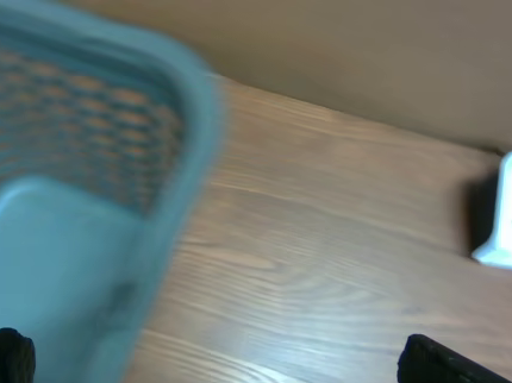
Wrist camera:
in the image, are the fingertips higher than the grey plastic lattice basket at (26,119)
no
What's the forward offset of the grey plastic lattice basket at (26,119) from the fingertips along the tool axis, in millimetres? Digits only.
299
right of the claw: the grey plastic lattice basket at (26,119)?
no
